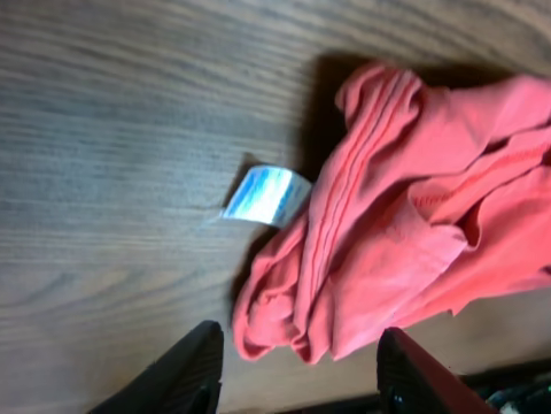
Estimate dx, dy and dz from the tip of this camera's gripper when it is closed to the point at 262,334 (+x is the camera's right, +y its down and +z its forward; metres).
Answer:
(-0.014, 0.041, 0.127)

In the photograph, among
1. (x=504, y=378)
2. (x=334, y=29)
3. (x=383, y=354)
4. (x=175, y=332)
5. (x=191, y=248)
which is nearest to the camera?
(x=383, y=354)

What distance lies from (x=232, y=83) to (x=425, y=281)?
115 millimetres

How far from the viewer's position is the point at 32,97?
0.425 ft

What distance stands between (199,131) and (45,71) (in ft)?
0.175

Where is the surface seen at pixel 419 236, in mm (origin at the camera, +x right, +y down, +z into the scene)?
(55, 11, 138)

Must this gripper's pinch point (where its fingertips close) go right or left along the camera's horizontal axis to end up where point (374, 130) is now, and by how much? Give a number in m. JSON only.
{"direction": "right", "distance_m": 0.028}

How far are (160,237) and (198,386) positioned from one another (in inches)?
4.54

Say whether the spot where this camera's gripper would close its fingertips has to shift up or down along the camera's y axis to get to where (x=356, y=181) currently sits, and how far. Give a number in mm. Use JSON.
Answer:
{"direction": "up", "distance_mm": 44}

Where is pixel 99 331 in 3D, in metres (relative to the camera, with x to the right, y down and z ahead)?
(-0.098, 0.070, 0.214)

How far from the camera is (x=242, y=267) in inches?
8.33

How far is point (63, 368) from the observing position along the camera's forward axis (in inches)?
8.93

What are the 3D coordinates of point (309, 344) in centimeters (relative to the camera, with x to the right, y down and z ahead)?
(2.0, 8.1, 21.8)

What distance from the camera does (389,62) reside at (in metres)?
0.154

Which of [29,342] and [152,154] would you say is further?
[29,342]

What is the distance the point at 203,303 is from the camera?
8.77 inches

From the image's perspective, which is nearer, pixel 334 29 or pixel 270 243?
pixel 334 29

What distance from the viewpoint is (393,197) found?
5.64 inches

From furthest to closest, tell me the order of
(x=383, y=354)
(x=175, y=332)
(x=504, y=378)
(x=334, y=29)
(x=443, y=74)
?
(x=504, y=378) > (x=175, y=332) > (x=443, y=74) > (x=334, y=29) > (x=383, y=354)

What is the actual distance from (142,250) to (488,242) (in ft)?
0.601

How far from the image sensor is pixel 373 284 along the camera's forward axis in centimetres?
16.3

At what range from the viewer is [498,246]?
0.200 meters

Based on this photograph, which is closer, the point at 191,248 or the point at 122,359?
the point at 191,248

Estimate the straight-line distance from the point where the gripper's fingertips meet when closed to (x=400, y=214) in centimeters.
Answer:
6.8

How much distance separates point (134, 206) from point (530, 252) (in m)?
0.225

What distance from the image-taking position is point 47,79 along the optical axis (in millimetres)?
127

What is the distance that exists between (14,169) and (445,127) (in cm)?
15.6
